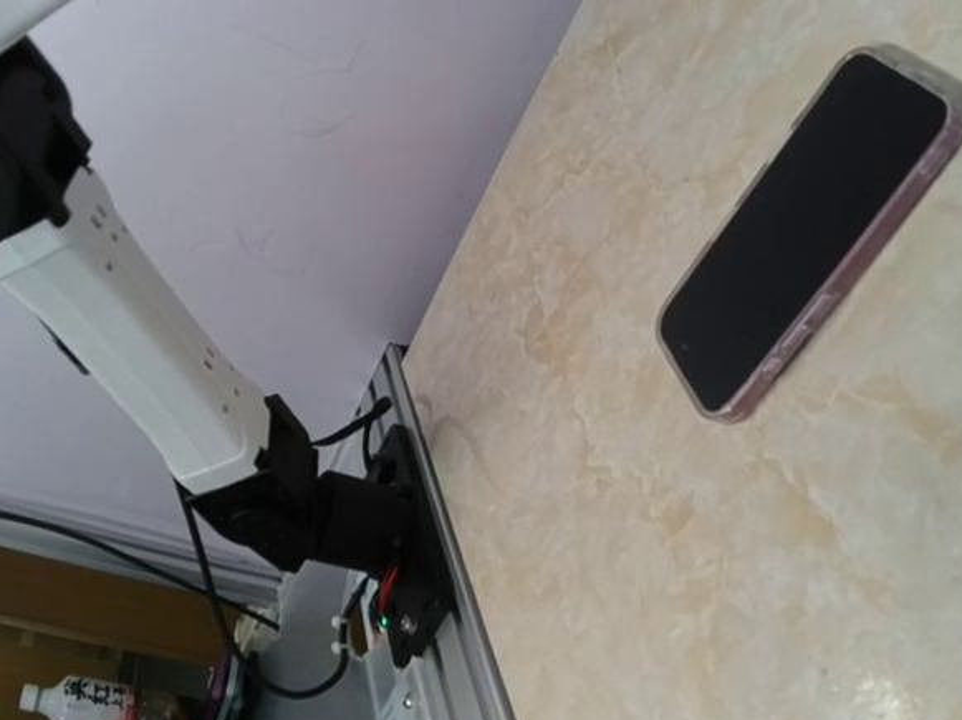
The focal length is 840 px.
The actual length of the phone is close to 15.8cm.
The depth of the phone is 28.2cm.
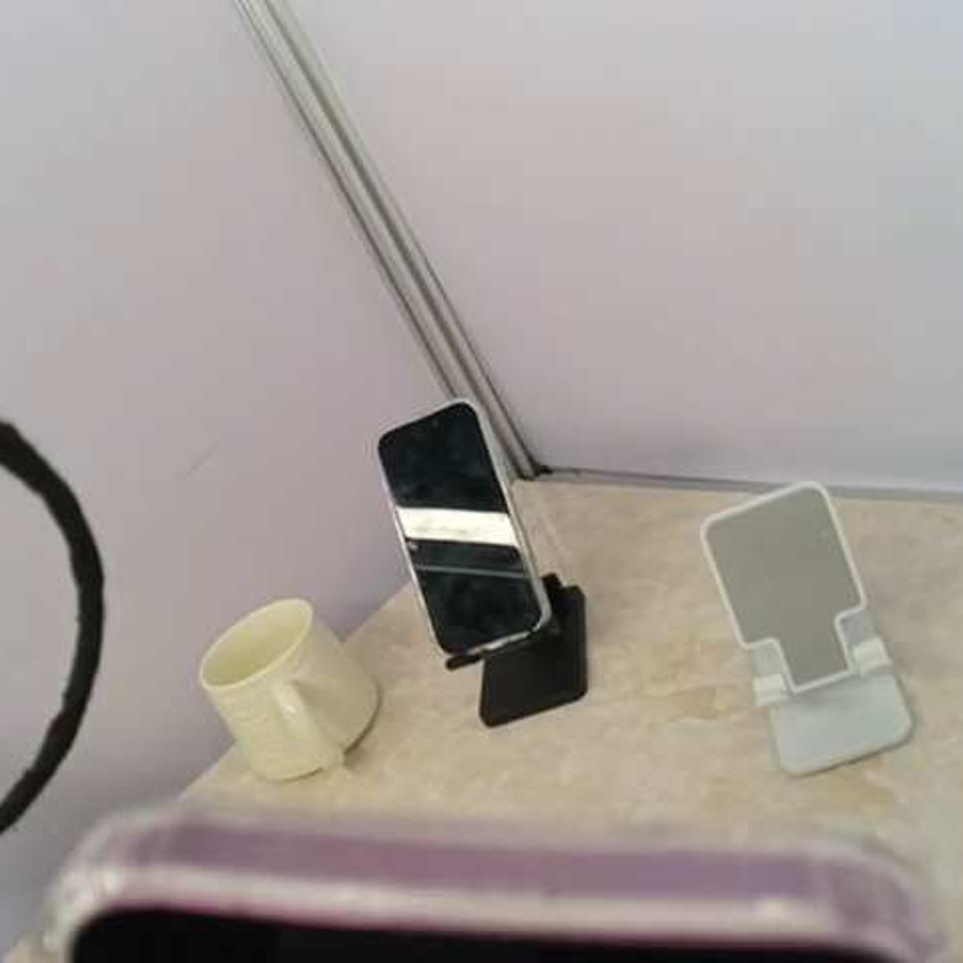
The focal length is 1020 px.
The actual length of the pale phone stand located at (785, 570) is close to 13.3cm.
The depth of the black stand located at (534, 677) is 63.6cm.
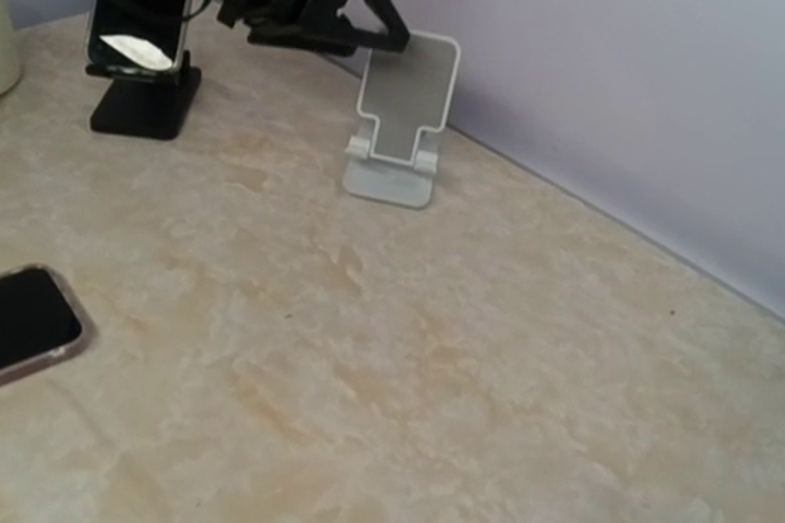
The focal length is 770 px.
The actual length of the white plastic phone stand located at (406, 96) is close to 12.6cm.
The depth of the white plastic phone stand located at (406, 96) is 54.7cm.
